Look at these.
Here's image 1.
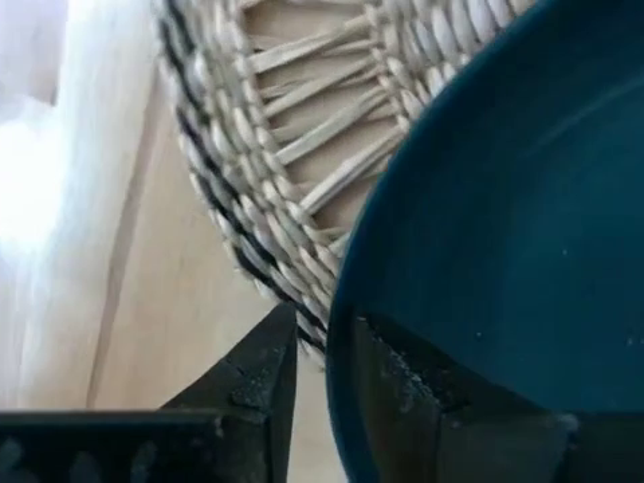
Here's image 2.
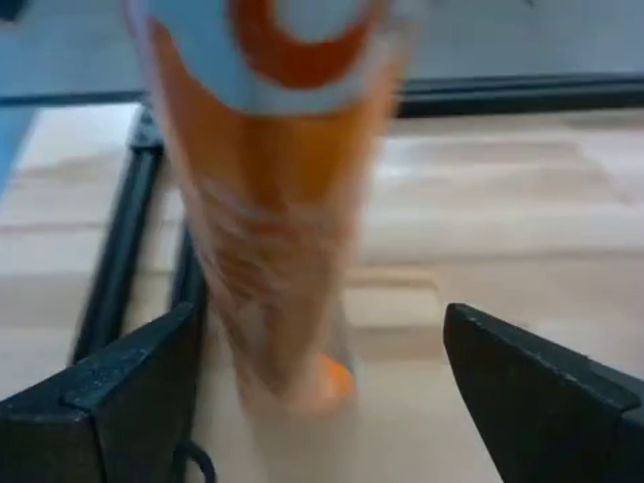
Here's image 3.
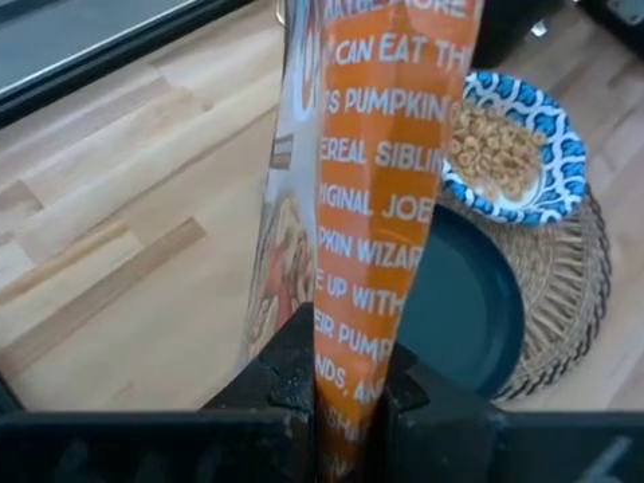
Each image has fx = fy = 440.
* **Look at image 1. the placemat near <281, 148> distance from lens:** 13.5 centimetres
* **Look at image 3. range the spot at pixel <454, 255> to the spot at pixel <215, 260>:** 23.0 centimetres
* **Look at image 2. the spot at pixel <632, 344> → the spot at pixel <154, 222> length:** 31.8 centimetres
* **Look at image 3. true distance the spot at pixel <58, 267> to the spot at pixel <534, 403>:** 44.9 centimetres
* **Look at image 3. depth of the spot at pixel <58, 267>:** 36.0 centimetres
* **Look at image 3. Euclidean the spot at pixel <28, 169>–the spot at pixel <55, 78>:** 9.8 centimetres
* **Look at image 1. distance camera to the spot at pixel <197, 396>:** 6.1 centimetres
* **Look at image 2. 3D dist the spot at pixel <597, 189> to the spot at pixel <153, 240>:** 32.1 centimetres
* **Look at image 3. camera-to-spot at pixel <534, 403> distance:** 41.7 centimetres
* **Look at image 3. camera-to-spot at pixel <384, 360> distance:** 6.6 centimetres
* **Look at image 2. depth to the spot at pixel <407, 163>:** 34.4 centimetres
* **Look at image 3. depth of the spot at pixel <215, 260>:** 39.5 centimetres
